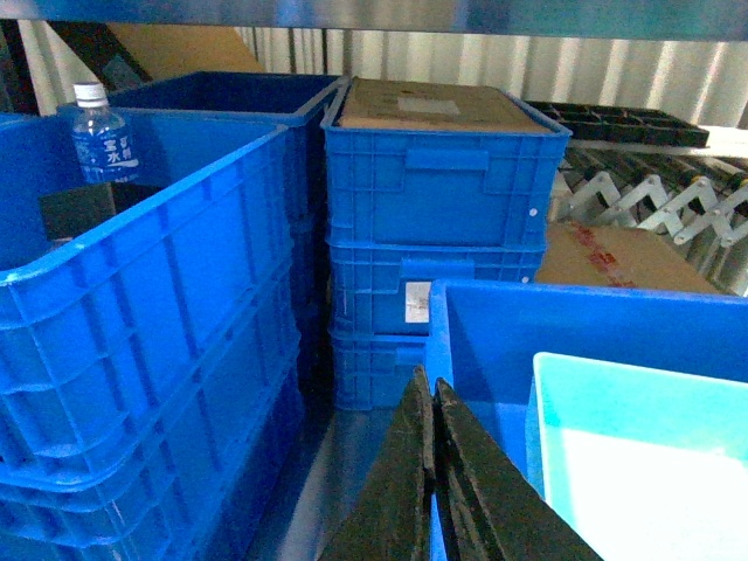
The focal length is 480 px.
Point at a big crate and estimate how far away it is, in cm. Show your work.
Position in the image: (406, 187)
Opposite edges: (328, 164), (554, 175)
Apparent size = sqrt((554 - 328)**2 + (175 - 164)**2) = 226 px
Actual size ~ 29.1 cm
Depth = focal length * actual size / apparent size = 480 * 29.1 / 226 = 61.8 cm
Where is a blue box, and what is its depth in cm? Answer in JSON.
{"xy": [380, 281], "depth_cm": 66.7}
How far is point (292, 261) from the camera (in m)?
0.69
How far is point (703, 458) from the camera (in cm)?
51.6
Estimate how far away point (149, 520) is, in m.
0.37
